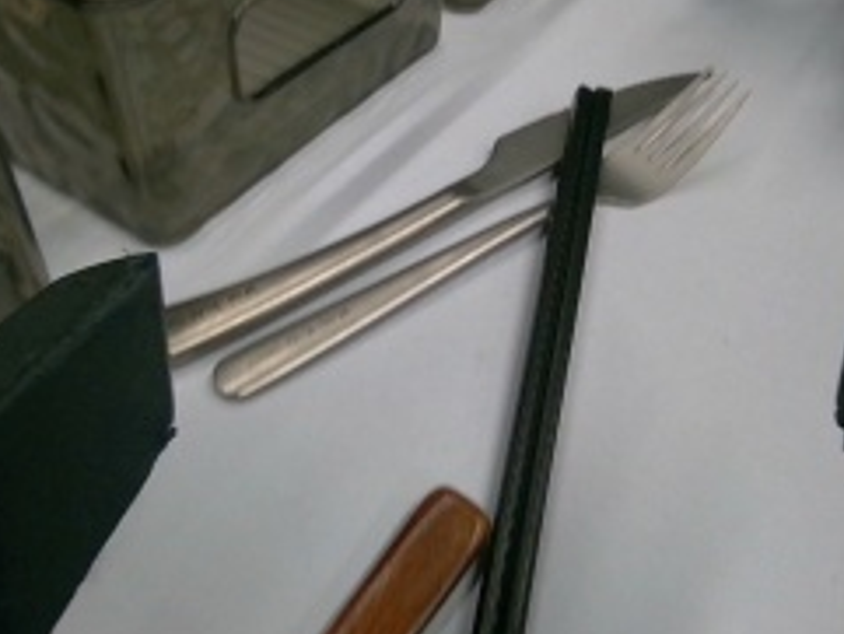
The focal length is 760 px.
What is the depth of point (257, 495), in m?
0.17
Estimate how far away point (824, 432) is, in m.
0.19
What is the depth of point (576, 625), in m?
0.15
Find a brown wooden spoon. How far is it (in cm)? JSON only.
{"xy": [404, 597], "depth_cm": 15.1}
